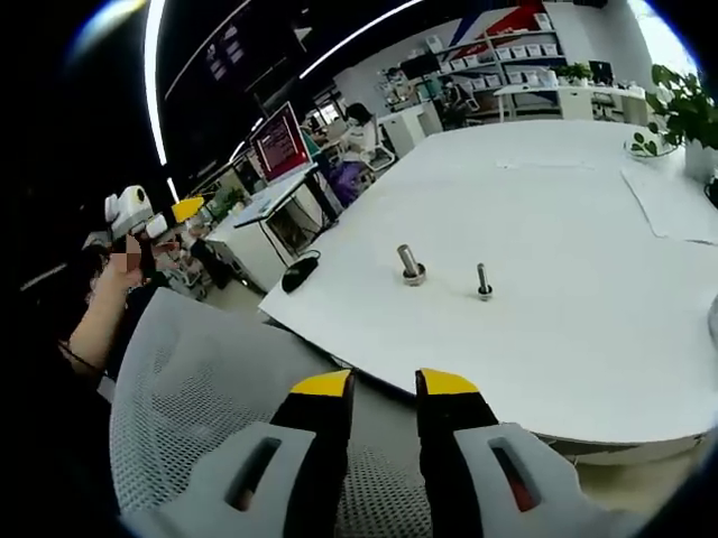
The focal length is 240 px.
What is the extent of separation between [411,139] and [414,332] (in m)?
3.689

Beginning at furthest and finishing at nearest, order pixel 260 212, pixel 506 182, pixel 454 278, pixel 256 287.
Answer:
1. pixel 256 287
2. pixel 260 212
3. pixel 506 182
4. pixel 454 278

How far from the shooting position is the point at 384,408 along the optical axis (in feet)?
0.847

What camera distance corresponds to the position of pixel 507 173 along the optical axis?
0.512 m

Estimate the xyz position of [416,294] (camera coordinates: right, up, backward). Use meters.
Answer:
(0.069, -0.041, -0.368)

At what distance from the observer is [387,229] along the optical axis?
1.826ft

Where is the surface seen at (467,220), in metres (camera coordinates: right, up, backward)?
(0.190, 0.096, -0.444)

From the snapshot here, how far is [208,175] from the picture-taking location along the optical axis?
350.6cm

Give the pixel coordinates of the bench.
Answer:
(583, 280)

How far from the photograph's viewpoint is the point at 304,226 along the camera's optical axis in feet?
9.214

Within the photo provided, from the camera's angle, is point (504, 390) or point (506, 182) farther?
point (506, 182)

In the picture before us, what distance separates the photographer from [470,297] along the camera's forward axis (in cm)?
31.4

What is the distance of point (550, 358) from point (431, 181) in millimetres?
583

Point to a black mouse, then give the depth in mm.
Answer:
[298, 270], 571 mm

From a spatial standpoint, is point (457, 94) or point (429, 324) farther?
point (457, 94)

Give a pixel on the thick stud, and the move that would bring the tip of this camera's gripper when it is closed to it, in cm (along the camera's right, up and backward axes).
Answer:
(410, 265), offset (4.8, 6.0, -24.9)

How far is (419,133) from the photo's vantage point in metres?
3.405

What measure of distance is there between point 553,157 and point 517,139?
0.235m

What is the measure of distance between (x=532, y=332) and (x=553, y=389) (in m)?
0.079

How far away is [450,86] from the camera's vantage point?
11.241 ft

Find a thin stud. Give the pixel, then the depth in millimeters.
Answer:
[482, 281], 281 millimeters
